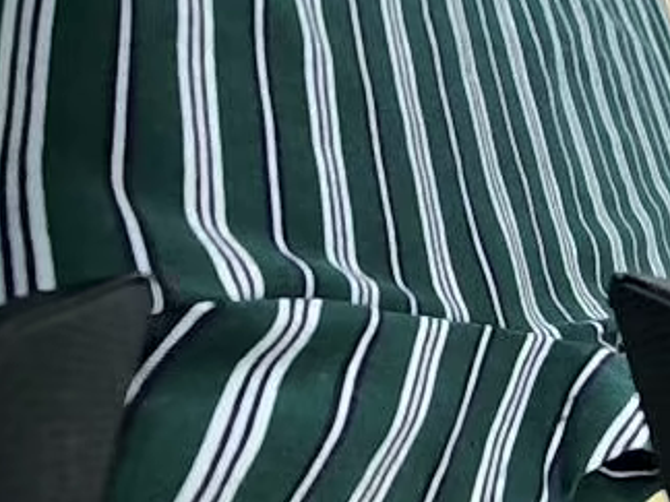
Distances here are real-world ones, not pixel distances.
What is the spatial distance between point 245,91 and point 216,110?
12 millimetres

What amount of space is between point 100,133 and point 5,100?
0.017 m

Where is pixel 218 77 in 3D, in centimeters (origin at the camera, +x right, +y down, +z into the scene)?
(-2.7, -4.0, 14.5)

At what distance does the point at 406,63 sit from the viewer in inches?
7.96

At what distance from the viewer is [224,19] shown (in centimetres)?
15.2

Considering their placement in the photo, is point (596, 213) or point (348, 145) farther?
point (596, 213)

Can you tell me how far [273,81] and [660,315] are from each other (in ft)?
0.354

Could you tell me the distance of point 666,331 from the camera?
8.1 cm

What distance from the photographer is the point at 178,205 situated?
12.6 centimetres

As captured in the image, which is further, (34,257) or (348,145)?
(348,145)

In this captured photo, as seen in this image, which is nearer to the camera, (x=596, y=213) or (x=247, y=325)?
(x=247, y=325)

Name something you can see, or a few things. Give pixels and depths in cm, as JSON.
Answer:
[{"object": "striped cloth", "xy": [269, 65], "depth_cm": 15.8}]

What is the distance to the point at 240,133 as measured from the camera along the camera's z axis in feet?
0.474

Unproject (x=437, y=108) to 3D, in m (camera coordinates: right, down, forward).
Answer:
(0.034, -0.047, 0.206)

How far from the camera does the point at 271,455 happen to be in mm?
126

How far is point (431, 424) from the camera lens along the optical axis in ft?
0.517

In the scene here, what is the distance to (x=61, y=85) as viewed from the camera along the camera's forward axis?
11.8 cm

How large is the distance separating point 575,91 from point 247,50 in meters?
0.187
